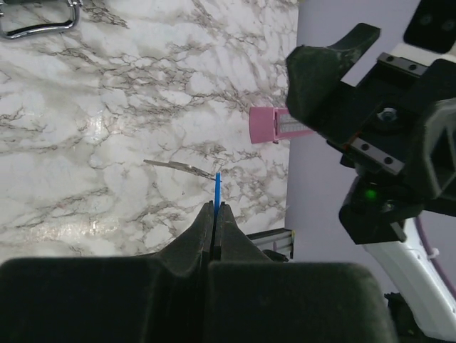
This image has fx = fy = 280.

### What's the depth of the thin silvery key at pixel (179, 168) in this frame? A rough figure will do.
It's about 545 millimetres away.

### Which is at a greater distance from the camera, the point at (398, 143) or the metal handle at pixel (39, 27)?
It would be the metal handle at pixel (39, 27).

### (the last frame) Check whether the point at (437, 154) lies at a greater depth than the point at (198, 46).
no

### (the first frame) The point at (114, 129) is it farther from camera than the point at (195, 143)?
no

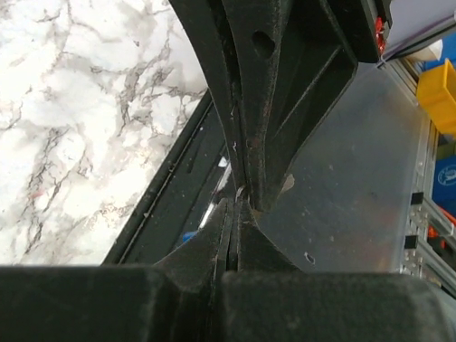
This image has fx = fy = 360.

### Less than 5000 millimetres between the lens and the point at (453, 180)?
yes

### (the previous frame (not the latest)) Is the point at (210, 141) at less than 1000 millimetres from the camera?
yes

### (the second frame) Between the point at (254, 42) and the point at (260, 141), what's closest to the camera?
The point at (254, 42) sits closer.

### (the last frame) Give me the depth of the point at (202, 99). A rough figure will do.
Looks like 495 millimetres.

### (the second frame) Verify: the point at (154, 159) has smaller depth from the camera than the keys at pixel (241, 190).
no

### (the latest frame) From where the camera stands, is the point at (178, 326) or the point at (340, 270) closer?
The point at (178, 326) is the nearer one.

